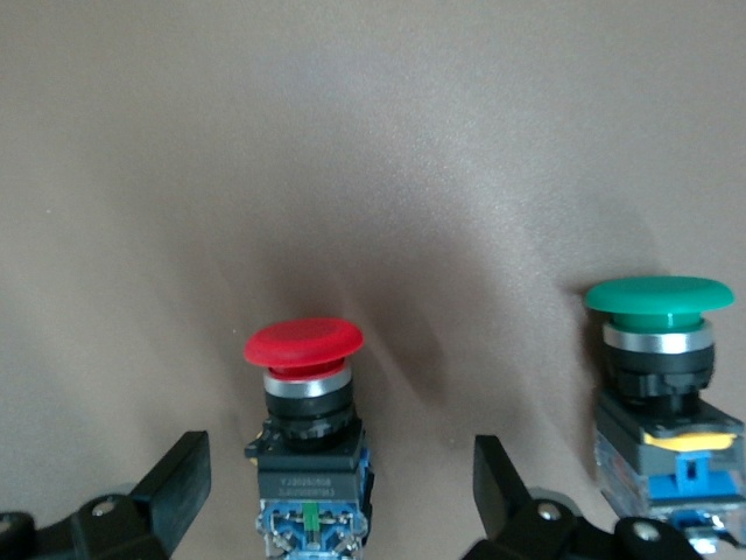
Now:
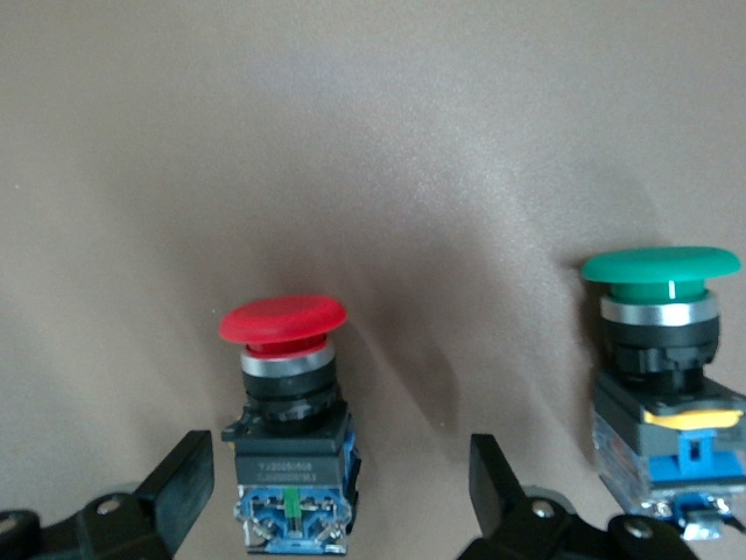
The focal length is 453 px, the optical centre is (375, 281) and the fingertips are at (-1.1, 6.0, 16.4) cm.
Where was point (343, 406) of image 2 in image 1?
[358, 423]
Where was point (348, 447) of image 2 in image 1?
[364, 463]
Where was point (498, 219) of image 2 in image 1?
[506, 248]
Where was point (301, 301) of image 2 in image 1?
[320, 325]
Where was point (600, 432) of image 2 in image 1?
[602, 450]
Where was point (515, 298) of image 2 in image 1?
[522, 321]
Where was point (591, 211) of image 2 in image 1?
[594, 241]
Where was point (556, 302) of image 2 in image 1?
[561, 326]
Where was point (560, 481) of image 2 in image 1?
[563, 490]
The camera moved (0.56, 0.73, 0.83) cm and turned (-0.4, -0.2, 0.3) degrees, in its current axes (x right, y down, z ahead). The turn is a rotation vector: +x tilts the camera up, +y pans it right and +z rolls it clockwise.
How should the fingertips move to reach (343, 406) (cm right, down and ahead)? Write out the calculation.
Match in image 1: (358, 423)
Lens distortion: small
Without the rotation = (358, 423) rotated by (0.4, 0.2, -0.3) degrees = (360, 420)
Parallax in x = 360 - 343 = 17 px
Pixels from centre = 360 - 375 = -15 px
Depth = (focal length * move right - pixels from centre * move ahead) / parallax = (453 * 0.56 - (-15) * 0.83) / 17 = (253.68 - (-12.45)) / 17 = 266.13 / 17 = 15.7 cm
Right of the camera = (x - centre x) * depth / focal length = (343 - 375) * 15.7 / 453 = -1.1 cm
Down from the camera = (y - centre y) * depth / focal length = (406 - 281) * 15.7 / 453 = 4.3 cm
From the fingertips = (right, down, depth) - fingertips = (-1.1, 4.3, 15.7) - (-1.1, 6.0, 16.4) = (0.0, -1.7, -0.7) cm
Between the fingers? maybe
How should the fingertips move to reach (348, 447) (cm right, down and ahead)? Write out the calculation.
Match in image 1: (364, 463)
Lens distortion: small
Without the rotation = (364, 463) rotated by (0.4, 0.2, -0.3) degrees = (367, 459)
Parallax in x = 367 - 348 = 19 px
Pixels from centre = 367 - 375 = -8 px
Depth = (focal length * move right - pixels from centre * move ahead) / parallax = (453 * 0.56 - (-8) * 0.83) / 19 = (253.68 - (-6.64)) / 19 = 260.32 / 19 = 13.7 cm
Right of the camera = (x - centre x) * depth / focal length = (348 - 375) * 13.7 / 453 = -0.8 cm
Down from the camera = (y - centre y) * depth / focal length = (447 - 281) * 13.7 / 453 = 5.0 cm
From the fingertips = (right, down, depth) - fingertips = (-0.8, 5.0, 13.7) - (-1.1, 6.0, 16.4) = (0.3, -1.0, -2.7) cm
Between the fingers? maybe
